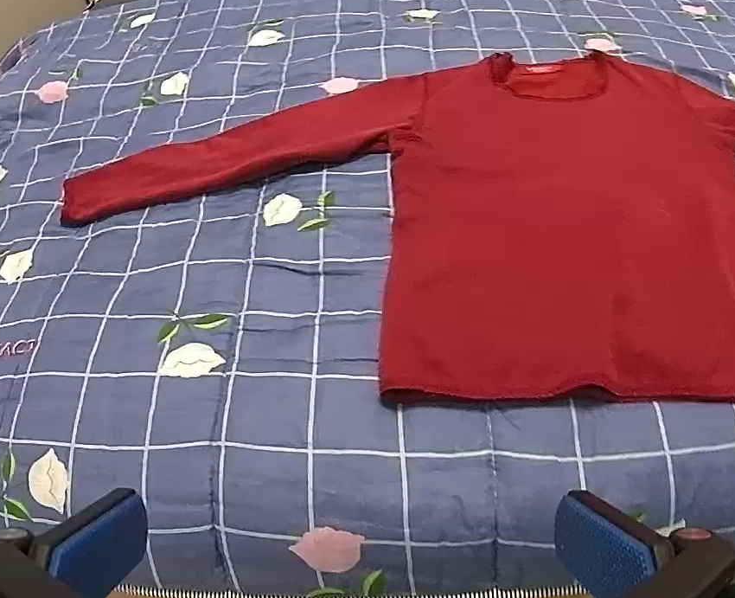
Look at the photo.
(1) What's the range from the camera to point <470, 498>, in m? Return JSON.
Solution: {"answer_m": 0.450}
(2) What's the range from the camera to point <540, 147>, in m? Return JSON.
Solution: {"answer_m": 0.686}
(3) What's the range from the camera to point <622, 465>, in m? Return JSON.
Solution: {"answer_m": 0.443}
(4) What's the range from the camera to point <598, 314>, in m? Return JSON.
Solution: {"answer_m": 0.516}
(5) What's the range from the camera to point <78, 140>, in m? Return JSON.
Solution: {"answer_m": 0.825}
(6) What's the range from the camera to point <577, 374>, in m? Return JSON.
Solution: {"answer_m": 0.483}
